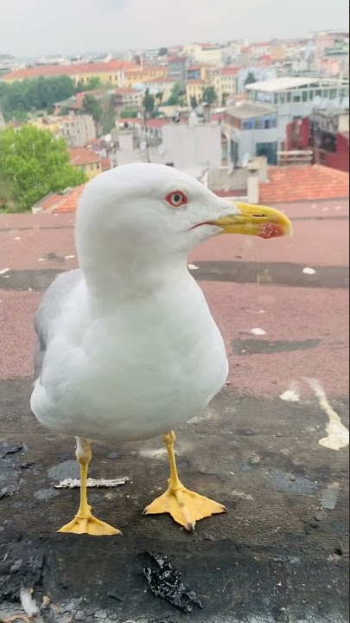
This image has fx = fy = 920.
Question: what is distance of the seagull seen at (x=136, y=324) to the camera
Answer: roughly 34.7 inches

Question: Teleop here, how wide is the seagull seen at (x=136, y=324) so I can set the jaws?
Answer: roughly 7.1 inches

